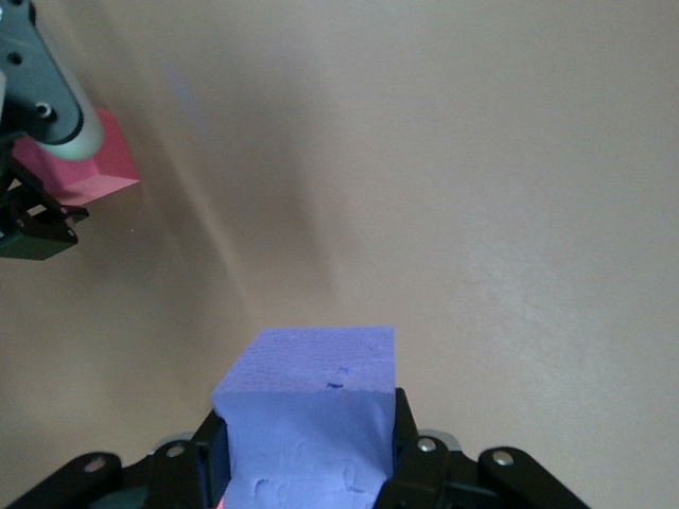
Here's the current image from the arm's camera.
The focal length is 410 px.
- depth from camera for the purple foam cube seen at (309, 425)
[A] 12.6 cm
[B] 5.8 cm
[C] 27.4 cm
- A
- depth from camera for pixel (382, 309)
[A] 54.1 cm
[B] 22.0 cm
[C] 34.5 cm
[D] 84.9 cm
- C
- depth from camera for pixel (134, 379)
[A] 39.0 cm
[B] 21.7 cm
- A
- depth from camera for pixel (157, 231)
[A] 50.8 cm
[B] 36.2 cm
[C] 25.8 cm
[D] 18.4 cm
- B
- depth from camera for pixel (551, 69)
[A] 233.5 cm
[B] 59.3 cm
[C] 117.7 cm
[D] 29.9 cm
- D
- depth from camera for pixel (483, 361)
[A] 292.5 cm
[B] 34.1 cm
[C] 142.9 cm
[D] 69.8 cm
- B
